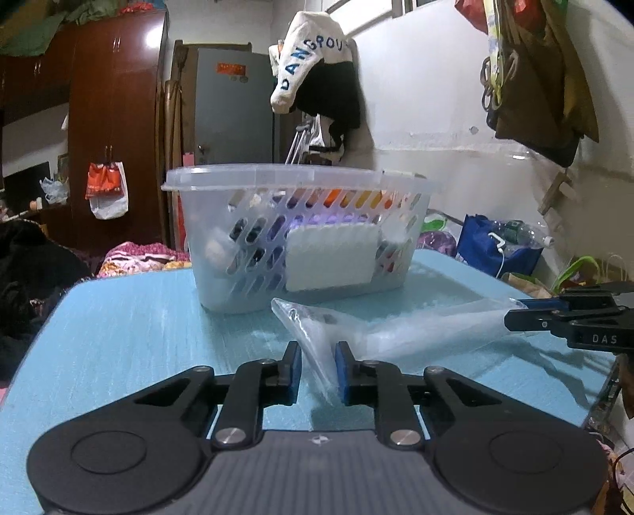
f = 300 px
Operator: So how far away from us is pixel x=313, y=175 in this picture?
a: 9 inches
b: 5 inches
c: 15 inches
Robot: a
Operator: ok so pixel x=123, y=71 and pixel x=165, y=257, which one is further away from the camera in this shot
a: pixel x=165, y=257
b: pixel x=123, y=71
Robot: b
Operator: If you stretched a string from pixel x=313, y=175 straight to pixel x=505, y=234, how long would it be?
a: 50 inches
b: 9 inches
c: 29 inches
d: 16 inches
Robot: c
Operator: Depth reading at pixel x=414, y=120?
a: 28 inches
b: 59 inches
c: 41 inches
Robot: c
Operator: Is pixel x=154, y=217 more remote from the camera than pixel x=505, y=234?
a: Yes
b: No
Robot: a
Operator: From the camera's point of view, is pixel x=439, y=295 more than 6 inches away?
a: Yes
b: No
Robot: a
